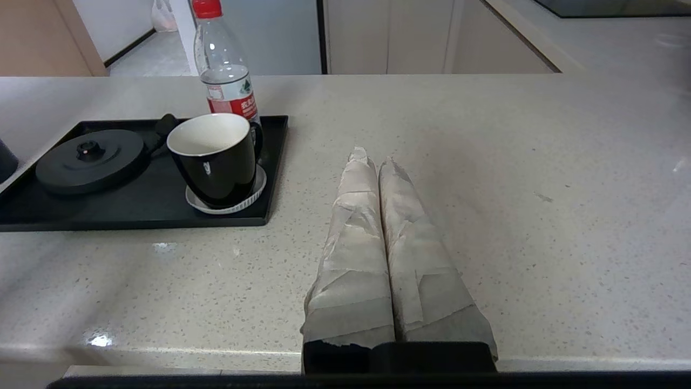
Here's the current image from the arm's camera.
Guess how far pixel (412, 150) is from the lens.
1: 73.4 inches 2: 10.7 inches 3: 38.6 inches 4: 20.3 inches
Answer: 4
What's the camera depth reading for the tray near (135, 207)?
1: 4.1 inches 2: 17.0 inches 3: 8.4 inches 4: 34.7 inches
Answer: 2
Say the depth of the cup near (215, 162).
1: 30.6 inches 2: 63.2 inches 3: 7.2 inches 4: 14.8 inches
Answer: 4
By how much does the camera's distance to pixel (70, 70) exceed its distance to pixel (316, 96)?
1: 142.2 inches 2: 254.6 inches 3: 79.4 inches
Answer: 3
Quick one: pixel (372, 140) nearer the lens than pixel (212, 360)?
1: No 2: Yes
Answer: 1
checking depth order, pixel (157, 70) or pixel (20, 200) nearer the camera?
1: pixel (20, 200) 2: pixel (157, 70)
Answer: 1
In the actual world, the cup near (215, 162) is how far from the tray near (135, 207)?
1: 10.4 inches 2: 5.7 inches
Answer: 2
